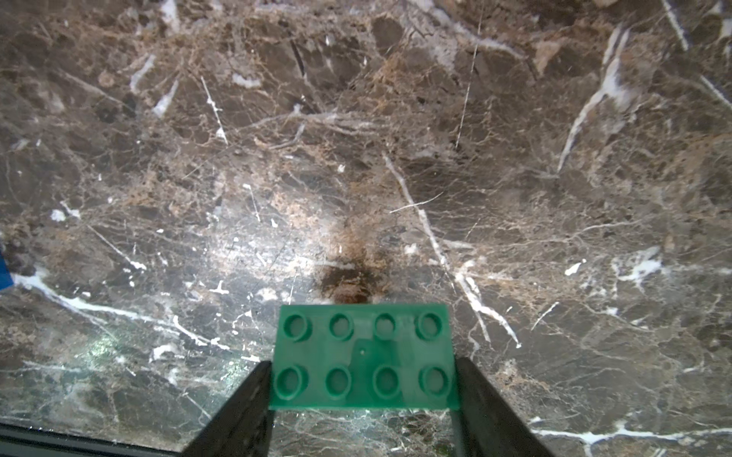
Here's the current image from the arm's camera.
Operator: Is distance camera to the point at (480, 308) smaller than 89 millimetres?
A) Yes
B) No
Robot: B
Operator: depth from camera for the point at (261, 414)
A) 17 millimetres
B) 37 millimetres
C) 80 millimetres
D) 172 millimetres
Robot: C
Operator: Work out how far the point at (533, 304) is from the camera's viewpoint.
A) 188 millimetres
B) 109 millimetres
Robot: A
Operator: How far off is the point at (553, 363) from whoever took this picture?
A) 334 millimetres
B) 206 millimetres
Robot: B
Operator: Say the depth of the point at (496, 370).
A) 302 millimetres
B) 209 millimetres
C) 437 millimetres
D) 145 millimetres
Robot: B
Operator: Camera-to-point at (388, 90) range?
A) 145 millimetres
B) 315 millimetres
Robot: A
